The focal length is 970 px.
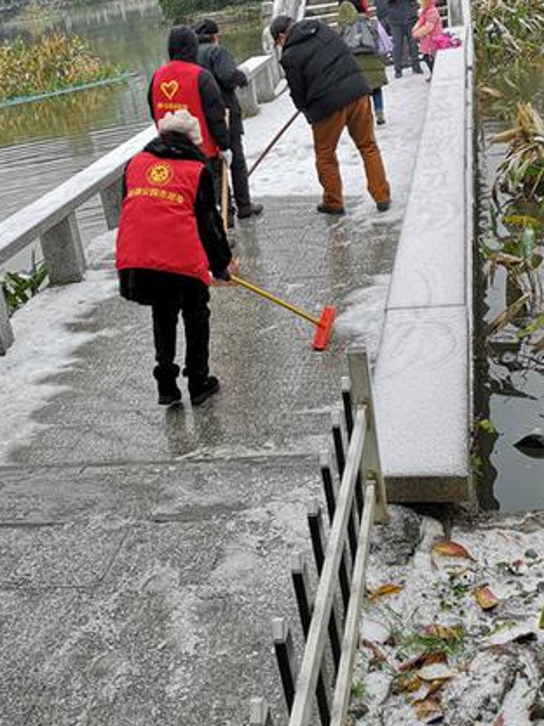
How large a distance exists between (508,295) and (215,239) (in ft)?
9.68

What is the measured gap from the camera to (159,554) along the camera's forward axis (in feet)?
10.6

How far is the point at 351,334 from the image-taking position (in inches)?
195

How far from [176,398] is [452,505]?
148 centimetres

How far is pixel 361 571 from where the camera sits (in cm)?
296

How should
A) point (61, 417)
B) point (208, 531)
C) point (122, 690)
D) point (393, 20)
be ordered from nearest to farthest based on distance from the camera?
point (122, 690)
point (208, 531)
point (61, 417)
point (393, 20)

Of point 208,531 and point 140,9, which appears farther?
point 140,9

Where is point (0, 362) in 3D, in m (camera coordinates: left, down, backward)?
(1.47, -0.01, -5.26)

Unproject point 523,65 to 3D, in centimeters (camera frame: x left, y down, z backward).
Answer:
(-401, -472, -1515)

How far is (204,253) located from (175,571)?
1.55 metres

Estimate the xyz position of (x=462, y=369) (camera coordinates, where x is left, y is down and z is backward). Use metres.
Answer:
(-0.73, 0.02, -3.77)

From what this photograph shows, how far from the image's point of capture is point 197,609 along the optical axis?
2948 millimetres

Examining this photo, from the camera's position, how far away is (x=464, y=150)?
21.9 ft

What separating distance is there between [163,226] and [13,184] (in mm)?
10584

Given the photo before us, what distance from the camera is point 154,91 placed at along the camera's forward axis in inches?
239

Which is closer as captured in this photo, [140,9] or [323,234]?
[323,234]

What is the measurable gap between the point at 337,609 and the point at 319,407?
1792 millimetres

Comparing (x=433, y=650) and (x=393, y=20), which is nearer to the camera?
(x=433, y=650)

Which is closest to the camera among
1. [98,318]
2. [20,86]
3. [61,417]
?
[61,417]

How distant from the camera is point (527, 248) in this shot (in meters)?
6.07

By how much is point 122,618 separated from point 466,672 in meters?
0.99

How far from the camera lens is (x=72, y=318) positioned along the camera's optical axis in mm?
5748

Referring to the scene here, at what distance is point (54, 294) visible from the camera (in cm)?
623
